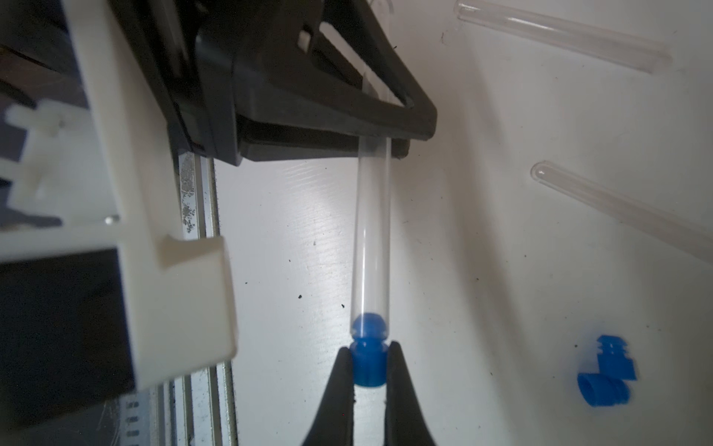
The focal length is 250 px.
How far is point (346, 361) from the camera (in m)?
0.084
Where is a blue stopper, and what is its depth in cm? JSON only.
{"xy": [367, 349], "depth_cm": 8.8}
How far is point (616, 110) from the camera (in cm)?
17.6
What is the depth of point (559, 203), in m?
0.176
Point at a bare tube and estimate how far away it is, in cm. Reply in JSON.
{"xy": [637, 53], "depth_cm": 17.8}
